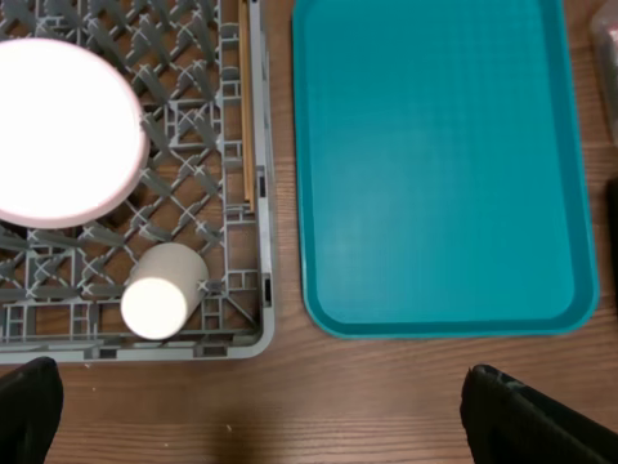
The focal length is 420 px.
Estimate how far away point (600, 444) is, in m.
0.061
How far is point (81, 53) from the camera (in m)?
0.391
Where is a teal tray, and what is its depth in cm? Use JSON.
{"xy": [447, 250], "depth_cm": 45.1}
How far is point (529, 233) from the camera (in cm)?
44.9
